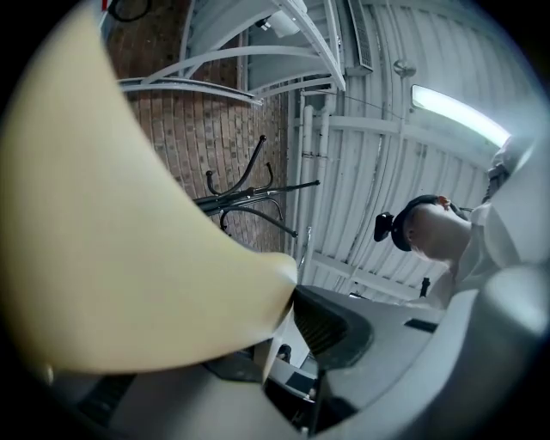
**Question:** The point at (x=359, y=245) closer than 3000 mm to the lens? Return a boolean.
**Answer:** true

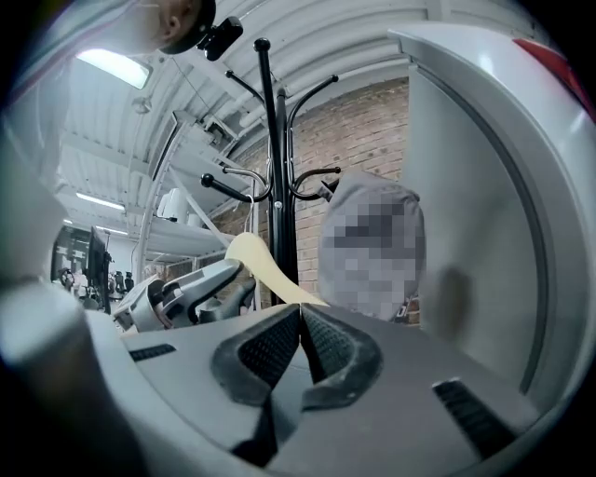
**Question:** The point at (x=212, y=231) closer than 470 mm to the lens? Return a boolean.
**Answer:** false

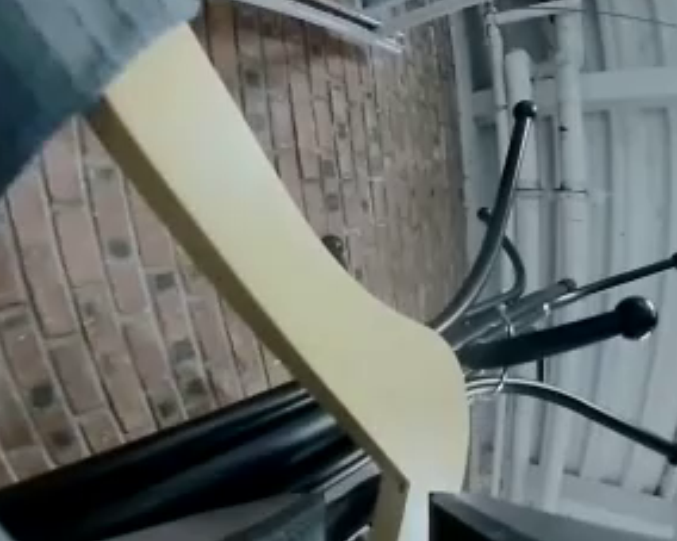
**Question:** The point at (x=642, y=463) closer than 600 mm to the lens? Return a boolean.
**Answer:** false

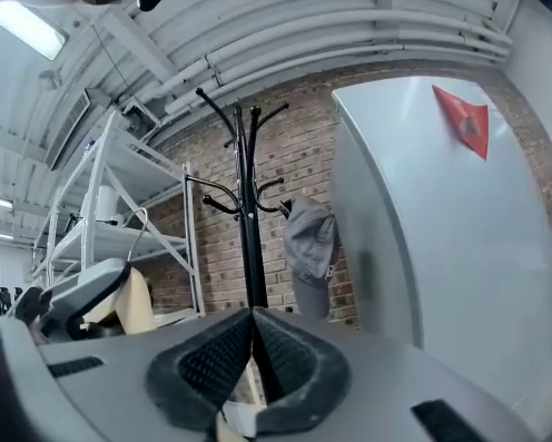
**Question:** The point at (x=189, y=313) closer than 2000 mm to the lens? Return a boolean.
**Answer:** true

